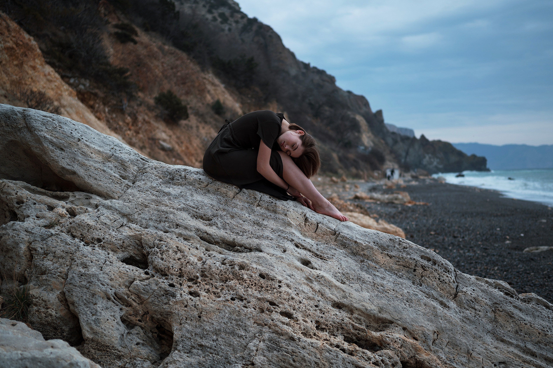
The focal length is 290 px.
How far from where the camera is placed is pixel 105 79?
14.9 m

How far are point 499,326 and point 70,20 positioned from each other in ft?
64.4

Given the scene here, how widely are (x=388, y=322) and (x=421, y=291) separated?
0.66 m

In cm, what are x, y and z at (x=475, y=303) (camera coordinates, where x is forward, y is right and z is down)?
(358, 241, 144)

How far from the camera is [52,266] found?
117 inches

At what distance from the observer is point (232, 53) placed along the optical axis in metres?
36.3

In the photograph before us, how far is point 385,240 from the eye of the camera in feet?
13.1

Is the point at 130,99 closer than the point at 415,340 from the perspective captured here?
No

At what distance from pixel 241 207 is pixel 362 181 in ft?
120

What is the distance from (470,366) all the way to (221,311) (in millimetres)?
2652

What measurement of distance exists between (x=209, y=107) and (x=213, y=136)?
324cm

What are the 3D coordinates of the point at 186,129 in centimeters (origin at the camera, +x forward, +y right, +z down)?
(1967, -604, -366)

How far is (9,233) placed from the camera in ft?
10.1

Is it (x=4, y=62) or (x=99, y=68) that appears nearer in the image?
(x=4, y=62)

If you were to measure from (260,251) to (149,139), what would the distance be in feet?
48.4

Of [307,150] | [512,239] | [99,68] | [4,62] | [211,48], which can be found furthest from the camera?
[211,48]

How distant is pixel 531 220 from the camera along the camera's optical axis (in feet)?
47.8

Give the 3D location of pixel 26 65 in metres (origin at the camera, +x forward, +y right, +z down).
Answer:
(9.90, -8.43, -4.00)

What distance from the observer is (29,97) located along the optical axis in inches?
353

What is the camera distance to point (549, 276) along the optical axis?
281 inches

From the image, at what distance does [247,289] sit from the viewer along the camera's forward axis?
305 centimetres

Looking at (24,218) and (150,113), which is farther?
(150,113)

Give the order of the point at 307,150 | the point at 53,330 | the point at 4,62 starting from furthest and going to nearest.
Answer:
1. the point at 4,62
2. the point at 307,150
3. the point at 53,330
